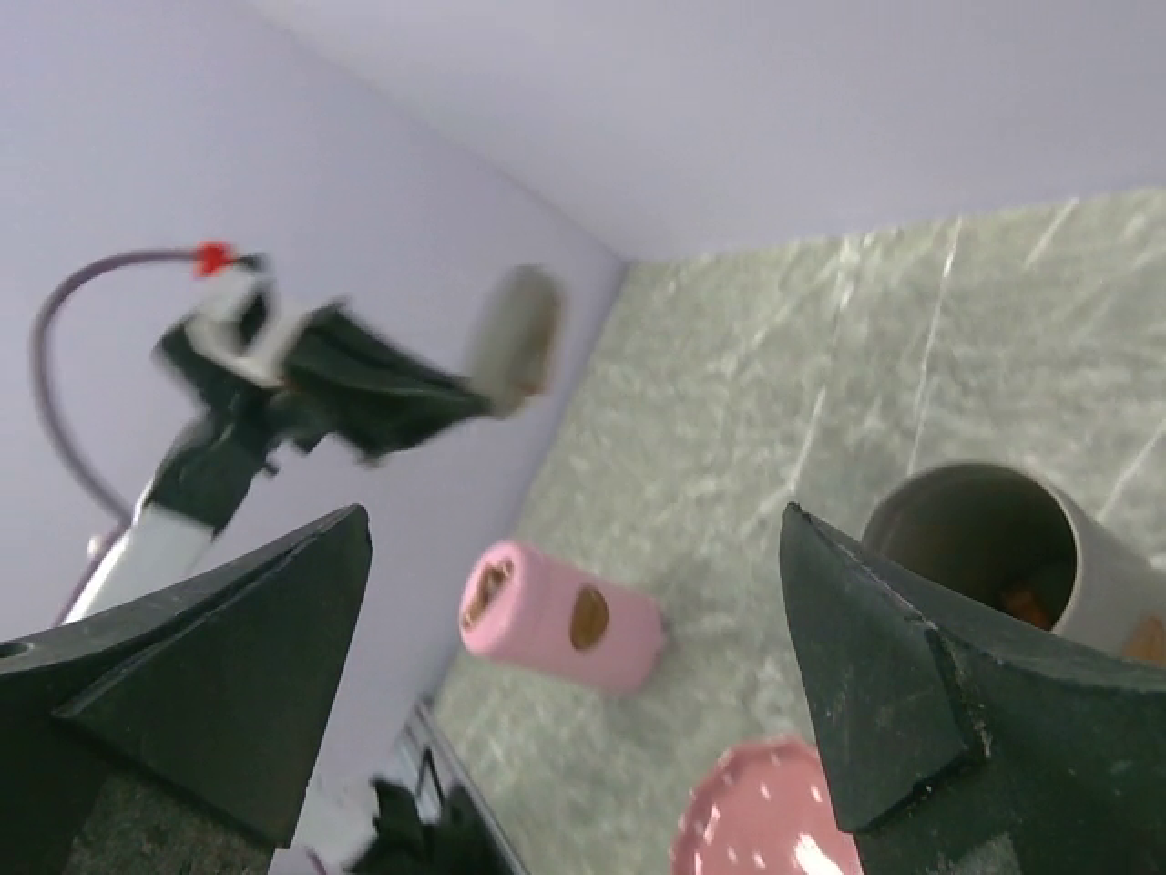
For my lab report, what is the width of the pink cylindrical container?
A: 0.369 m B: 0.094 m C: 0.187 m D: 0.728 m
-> B
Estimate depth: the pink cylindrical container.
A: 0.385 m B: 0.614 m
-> B
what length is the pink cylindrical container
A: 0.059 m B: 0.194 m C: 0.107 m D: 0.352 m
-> B
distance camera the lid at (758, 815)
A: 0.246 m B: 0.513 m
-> B
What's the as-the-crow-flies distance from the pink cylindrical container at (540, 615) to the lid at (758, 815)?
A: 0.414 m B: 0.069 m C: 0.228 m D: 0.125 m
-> C
